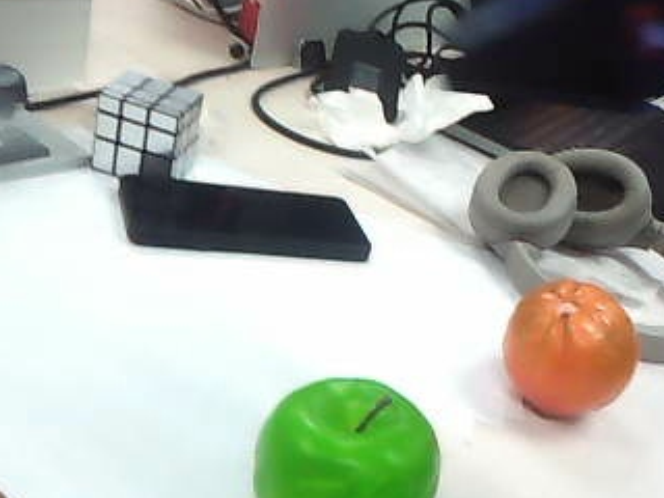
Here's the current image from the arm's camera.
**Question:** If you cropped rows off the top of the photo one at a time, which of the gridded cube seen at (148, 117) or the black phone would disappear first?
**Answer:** the gridded cube

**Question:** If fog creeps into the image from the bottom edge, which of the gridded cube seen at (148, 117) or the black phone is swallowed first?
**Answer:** the black phone

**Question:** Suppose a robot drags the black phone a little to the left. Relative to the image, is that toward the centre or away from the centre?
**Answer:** away from the centre

